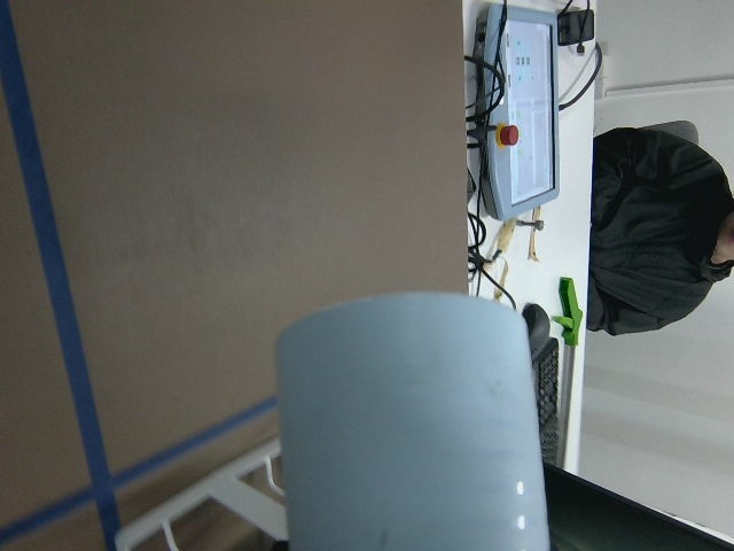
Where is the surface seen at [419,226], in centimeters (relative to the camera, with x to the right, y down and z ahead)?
(4.8, -4.4, 49.7)

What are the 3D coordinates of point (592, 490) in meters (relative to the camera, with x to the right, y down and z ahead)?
(0.278, 0.270, 0.658)

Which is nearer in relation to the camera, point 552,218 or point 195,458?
point 195,458

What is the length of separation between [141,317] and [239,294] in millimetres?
66

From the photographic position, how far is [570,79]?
0.977 m

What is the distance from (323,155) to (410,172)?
108mm

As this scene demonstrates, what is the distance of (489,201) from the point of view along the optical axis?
77.7 cm

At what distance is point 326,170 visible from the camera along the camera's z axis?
398 millimetres

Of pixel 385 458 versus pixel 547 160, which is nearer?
pixel 385 458

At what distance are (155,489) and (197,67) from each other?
254mm

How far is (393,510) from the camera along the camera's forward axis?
0.340 feet

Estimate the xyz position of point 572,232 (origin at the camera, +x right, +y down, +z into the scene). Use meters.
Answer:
(0.418, -0.084, 1.083)

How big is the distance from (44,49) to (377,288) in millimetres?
292

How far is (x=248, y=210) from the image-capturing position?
34.8cm

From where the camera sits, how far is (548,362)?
1.022m

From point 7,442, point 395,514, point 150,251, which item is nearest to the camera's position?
point 395,514

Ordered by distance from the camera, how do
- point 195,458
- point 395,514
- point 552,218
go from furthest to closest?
point 552,218 → point 195,458 → point 395,514

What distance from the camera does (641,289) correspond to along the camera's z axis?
146.9 centimetres

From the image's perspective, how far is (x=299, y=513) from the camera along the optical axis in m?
0.116

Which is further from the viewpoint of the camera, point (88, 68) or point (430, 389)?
point (88, 68)

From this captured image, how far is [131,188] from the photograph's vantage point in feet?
0.946

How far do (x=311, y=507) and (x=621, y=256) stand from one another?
150.4cm

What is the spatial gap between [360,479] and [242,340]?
264 millimetres
